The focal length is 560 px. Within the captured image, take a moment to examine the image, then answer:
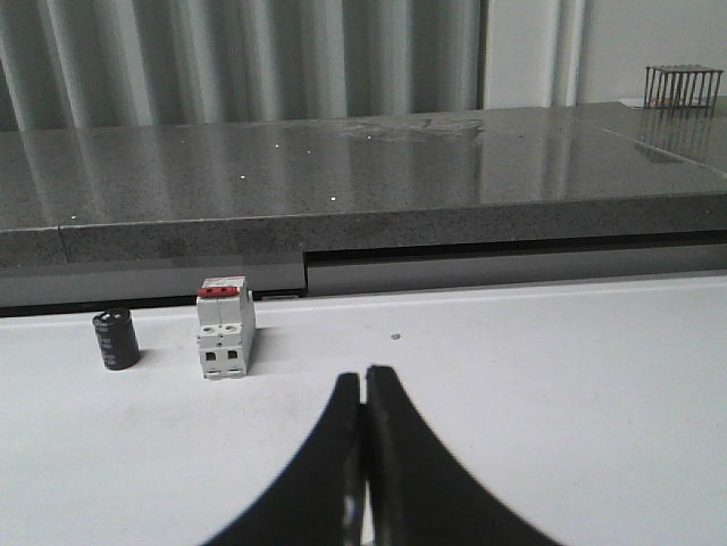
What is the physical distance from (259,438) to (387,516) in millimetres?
349

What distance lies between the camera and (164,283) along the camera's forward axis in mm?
577

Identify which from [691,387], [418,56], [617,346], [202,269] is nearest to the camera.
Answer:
[691,387]

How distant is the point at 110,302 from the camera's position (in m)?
0.586

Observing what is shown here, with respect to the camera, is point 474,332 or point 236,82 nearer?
point 474,332

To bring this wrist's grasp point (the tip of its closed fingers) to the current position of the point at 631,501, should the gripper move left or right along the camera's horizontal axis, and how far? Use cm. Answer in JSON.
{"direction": "right", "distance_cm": 15.8}

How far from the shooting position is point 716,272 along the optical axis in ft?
1.997

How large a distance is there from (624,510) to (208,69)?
94.4 cm

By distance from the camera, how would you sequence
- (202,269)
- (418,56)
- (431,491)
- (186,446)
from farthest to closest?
(418,56) > (202,269) > (186,446) > (431,491)

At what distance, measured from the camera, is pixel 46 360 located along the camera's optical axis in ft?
1.658

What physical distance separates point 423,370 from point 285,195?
0.253 metres

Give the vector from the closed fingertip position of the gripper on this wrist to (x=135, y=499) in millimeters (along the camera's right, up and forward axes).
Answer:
(-142, -117, 235)

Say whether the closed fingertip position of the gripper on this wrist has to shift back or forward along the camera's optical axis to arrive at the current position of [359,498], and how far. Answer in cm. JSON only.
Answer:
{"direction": "back", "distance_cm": 4.4}

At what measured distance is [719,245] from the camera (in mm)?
597

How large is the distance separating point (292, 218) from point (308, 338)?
0.117 meters

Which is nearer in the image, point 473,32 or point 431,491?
point 431,491

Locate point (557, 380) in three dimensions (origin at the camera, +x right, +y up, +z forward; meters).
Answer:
(0.156, -0.095, 0.446)

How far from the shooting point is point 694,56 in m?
1.073

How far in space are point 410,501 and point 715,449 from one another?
0.390 m

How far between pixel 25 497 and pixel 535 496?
1.044 ft

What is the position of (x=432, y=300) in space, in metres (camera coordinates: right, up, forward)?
(0.075, -0.042, 0.576)

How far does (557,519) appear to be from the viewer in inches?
12.83

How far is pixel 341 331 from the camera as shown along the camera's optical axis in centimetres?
52.7

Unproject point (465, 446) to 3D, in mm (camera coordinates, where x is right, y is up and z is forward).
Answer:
(72, -127, 383)

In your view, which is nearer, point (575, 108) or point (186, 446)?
point (186, 446)

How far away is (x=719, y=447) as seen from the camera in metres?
0.373

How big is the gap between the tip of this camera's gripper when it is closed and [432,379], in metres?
0.348
